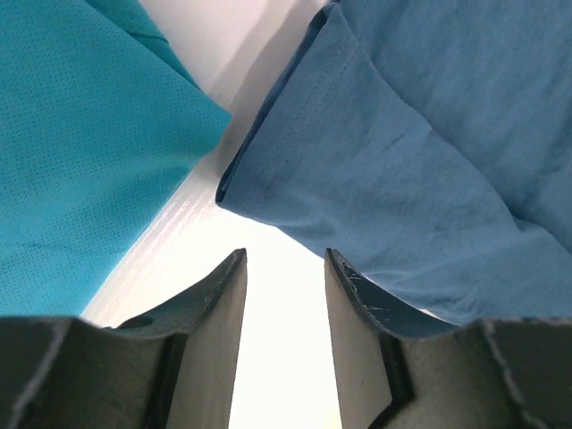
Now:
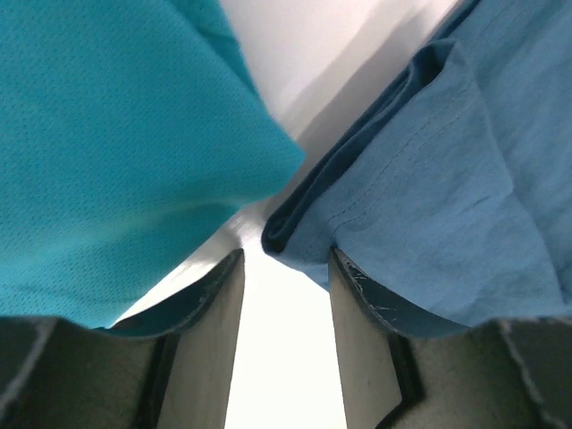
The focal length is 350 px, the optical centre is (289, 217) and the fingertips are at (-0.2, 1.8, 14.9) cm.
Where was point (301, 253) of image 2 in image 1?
[244, 203]
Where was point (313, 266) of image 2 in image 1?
[258, 214]
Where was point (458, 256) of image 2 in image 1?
[398, 195]
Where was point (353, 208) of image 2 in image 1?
[276, 157]
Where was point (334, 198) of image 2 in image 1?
[258, 151]
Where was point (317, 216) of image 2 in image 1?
[249, 169]
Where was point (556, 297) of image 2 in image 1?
[508, 224]
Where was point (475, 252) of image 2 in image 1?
[416, 191]
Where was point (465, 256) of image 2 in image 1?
[405, 195]
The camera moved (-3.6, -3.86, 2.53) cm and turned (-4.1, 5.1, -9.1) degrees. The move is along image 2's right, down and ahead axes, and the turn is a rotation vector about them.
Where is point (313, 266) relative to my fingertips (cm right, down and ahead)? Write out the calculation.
Match in image 1: (258, 214)
Lens distortion: small
Corrected for the turn = (258, 214) rotated by (4.1, -5.1, 9.1) degrees = (229, 181)
Shift in y = 181 - 266 = -85 px
Pixels from centre = 181 - 217 = -36 px
Depth = (focal length · move down - pixels from centre · move ahead) / shift = (350 · (-3.86) - (-36) · 2.53) / (-85) = (-1351 - (-91.08)) / (-85) = -1259.92 / (-85) = 14.8 cm
Right of the camera = (x - centre x) · depth / focal length = (313 - 289) · 14.8 / 350 = 1.0 cm
Down from the camera = (y - centre y) · depth / focal length = (266 - 217) · 14.8 / 350 = 2.1 cm
Offset = (right, down, depth) - fingertips = (1.0, 2.1, 14.8) - (-0.2, 1.8, 14.9) = (1.2, 0.3, -0.1) cm
Would the fingertips close on that exact spot? yes
